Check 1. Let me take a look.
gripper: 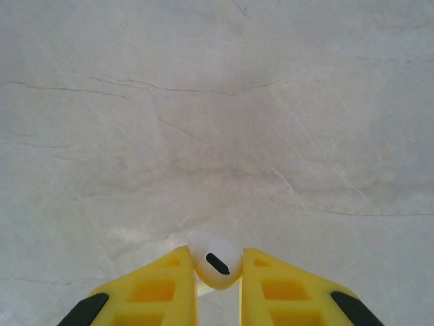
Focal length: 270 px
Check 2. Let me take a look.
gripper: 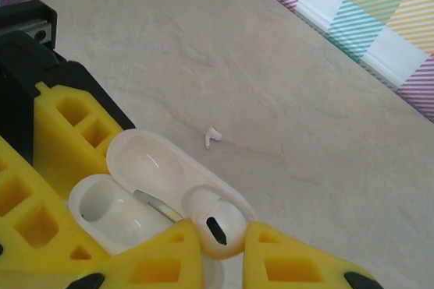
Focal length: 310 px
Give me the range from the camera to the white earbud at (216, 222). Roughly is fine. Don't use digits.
nine centimetres
